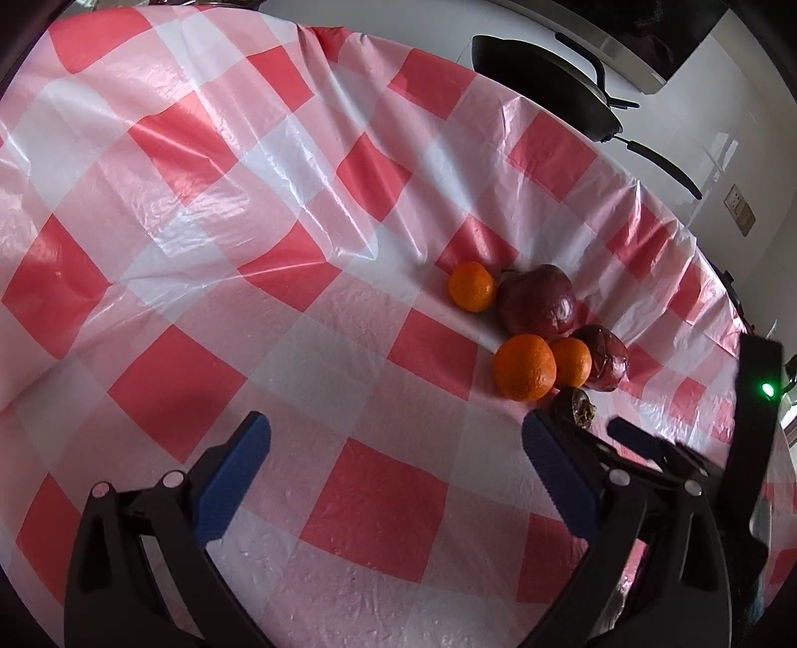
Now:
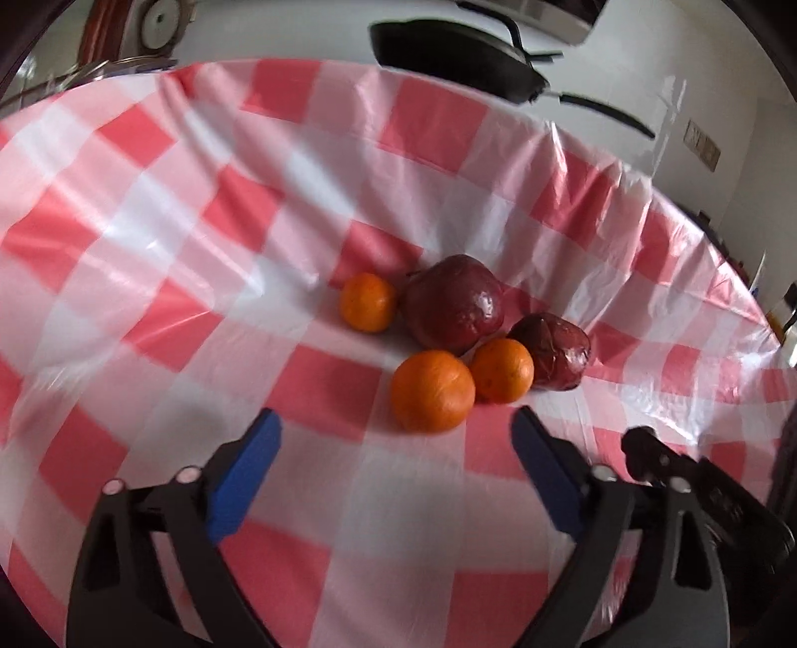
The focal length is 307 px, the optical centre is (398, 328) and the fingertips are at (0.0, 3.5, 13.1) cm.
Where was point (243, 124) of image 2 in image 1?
[388, 102]
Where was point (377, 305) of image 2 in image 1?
[486, 290]
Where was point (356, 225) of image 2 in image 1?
[471, 219]
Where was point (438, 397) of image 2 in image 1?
[537, 371]
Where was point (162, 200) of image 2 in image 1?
[305, 147]
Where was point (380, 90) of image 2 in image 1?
[518, 116]
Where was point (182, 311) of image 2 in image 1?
[303, 255]
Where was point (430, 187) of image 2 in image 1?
[538, 205]
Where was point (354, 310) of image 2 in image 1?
[463, 290]
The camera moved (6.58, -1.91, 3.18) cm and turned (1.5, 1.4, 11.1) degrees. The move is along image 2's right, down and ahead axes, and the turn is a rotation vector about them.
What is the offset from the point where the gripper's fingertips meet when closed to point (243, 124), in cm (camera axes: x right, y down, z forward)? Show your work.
In image 1: (388, 102)
Lens distortion: too large to triangulate
Depth by eye ~ 16.6 cm
Right of the camera ~ -11.2 cm
Down from the camera ~ -14.8 cm
Offset = (right, down, depth) - fingertips = (-11.2, -14.8, 16.6) - (0.0, 3.5, 13.1) = (-11.2, -18.3, 3.5) cm
Is that point where the fingertips would close? no
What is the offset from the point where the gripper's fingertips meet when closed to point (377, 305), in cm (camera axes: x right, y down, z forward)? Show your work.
In image 1: (486, 290)
Lens distortion: small
Corrected for the turn = (486, 290) rotated by (-1.5, -1.4, -11.1) degrees = (470, 283)
Parallax in x = 470 - 377 = 93 px
Pixels from centre = 470 - 398 = 72 px
Depth = (focal length * move right - pixels from centre * move ahead) / parallax = (307 * 6.58 - 72 * 3.18) / 93 = (2020.06 - 228.96) / 93 = 1791.1 / 93 = 19.3 cm
Right of the camera = (x - centre x) * depth / focal length = (377 - 398) * 19.3 / 307 = -1.3 cm
Down from the camera = (y - centre y) * depth / focal length = (305 - 328) * 19.3 / 307 = -1.4 cm
Offset = (right, down, depth) - fingertips = (-1.3, -1.4, 19.3) - (0.0, 3.5, 13.1) = (-1.3, -4.9, 6.2) cm
Is that point where the fingertips would close? no
